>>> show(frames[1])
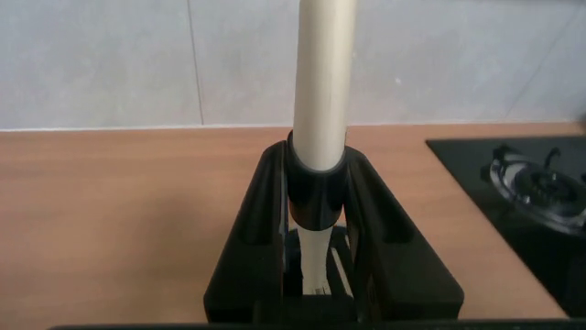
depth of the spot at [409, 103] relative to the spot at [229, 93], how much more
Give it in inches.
4.0

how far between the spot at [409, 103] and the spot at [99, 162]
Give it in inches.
27.2

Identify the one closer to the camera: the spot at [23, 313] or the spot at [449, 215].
spot at [23, 313]

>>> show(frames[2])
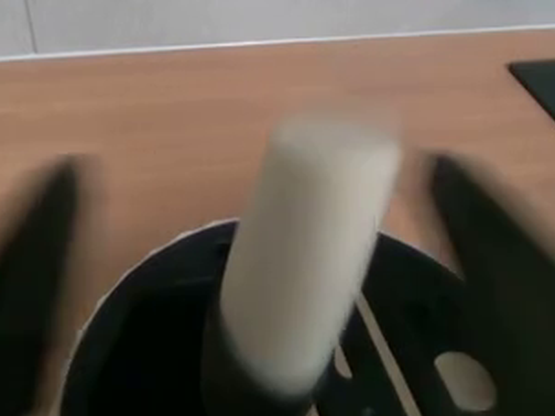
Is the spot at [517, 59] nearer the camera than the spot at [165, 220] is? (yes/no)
no

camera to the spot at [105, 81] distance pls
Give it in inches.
22.5

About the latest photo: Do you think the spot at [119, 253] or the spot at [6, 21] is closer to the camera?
spot at [119, 253]

